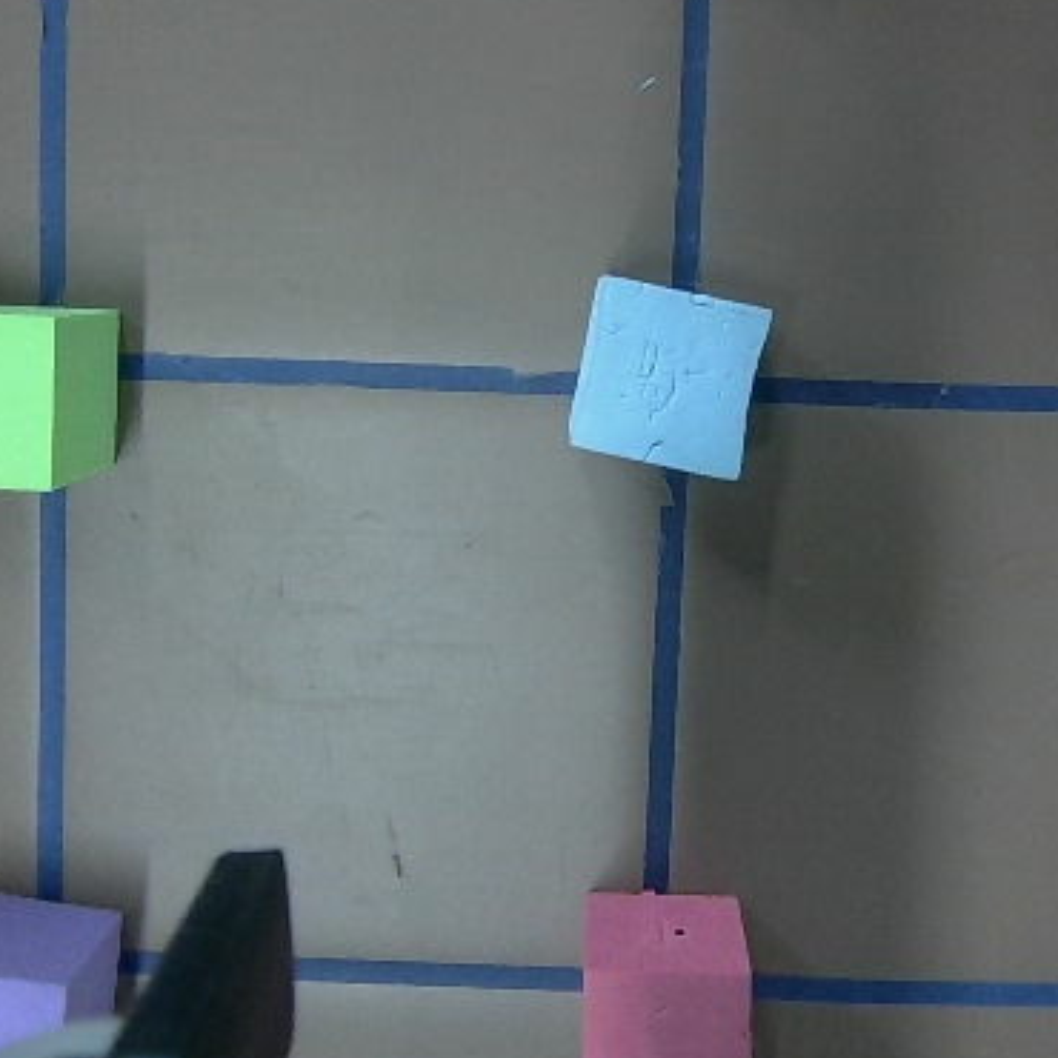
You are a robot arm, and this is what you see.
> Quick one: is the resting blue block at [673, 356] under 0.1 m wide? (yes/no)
Yes.
